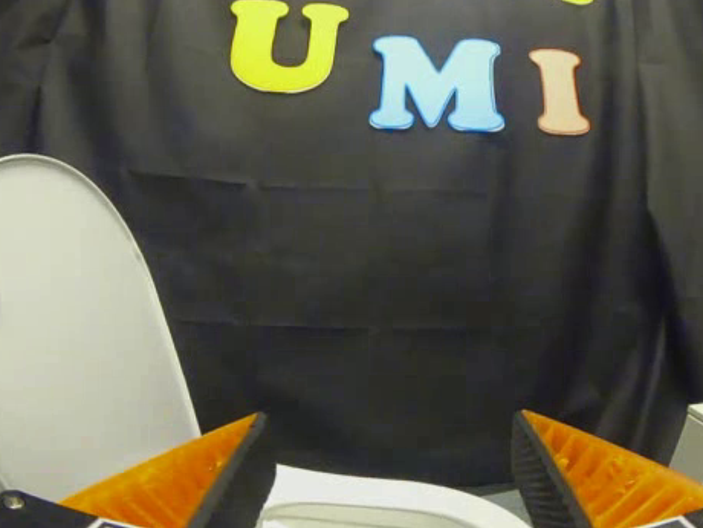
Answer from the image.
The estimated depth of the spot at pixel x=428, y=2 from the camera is 1.3 metres.
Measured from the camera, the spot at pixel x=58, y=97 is 1.1 metres away.
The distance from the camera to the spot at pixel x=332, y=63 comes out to 1.3 metres.
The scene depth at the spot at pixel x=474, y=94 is 1.3 metres.
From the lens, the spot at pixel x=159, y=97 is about 1.2 metres away.
